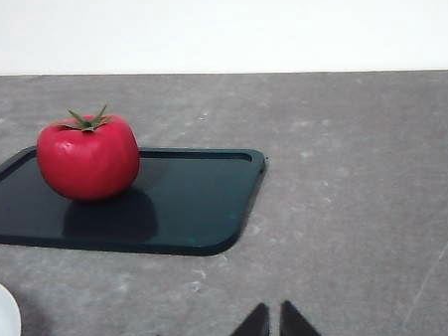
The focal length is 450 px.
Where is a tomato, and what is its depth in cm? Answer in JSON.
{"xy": [88, 160], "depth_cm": 35.7}
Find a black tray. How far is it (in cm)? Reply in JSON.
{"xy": [186, 205], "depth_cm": 38.2}
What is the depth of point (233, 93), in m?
0.627
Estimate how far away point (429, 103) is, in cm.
55.2
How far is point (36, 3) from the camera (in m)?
0.700
